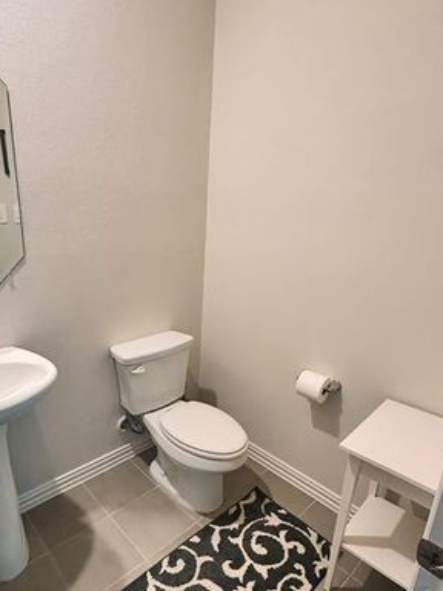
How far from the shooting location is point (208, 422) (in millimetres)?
1740

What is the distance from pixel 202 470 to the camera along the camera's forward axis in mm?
1561

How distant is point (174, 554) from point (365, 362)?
3.65ft

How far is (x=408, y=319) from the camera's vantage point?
59.3 inches

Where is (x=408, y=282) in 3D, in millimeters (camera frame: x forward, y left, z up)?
(1491, -677, 40)

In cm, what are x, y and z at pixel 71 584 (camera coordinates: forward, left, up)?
(131, 57, -109)

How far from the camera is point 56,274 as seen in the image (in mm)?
1529

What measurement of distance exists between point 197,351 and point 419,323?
120 cm

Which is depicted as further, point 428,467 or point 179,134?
point 179,134

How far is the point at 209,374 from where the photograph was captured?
225 cm

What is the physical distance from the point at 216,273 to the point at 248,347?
439mm

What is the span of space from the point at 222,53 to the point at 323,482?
83.0 inches

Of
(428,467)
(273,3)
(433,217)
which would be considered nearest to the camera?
(428,467)

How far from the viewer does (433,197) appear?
1.41m

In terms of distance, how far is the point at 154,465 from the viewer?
6.35 feet

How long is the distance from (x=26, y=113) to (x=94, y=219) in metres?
0.45

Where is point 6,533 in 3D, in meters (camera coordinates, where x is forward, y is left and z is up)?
(1.27, 0.79, -0.88)

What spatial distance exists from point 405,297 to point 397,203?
1.13 ft

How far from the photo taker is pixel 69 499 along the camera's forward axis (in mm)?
1688

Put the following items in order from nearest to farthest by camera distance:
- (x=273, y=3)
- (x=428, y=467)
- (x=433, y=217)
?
(x=428, y=467), (x=433, y=217), (x=273, y=3)

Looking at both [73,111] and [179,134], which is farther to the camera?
[179,134]

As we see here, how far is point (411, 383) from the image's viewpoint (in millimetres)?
1523
